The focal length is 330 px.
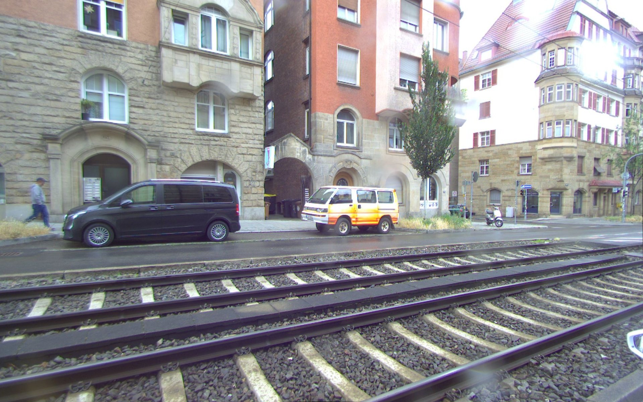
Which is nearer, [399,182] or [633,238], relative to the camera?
[633,238]

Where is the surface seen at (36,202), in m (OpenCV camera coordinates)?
(-9.24, -0.02, 10.60)

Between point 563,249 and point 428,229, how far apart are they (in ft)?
19.6

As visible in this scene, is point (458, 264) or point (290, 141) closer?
point (458, 264)

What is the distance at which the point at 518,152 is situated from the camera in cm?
3491

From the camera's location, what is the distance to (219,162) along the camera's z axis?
15428 mm

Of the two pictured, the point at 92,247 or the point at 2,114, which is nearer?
the point at 92,247

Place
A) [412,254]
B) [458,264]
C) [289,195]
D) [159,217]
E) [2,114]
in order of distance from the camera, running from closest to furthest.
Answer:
1. [458,264]
2. [412,254]
3. [159,217]
4. [2,114]
5. [289,195]

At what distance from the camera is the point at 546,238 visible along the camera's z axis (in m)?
13.0

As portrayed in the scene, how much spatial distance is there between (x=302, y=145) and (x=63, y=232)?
433 inches

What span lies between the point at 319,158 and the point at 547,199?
2753 centimetres

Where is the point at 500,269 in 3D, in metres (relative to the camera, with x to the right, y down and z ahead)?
(3.77, 1.36, 7.05)

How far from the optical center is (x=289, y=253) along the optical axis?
309 inches

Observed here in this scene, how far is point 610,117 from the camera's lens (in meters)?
37.2

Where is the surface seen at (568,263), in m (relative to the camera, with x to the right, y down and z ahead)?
(6.07, 1.42, 8.19)

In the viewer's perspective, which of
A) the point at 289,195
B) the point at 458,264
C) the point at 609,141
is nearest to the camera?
the point at 458,264

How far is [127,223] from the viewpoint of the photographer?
9389mm

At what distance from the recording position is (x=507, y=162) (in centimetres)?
3600

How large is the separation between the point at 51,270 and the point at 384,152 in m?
16.9

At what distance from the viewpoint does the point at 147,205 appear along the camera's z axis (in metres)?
9.63

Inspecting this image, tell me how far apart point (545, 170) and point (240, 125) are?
102ft

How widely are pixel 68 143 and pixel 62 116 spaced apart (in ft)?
3.26

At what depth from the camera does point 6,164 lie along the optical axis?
11.5 meters
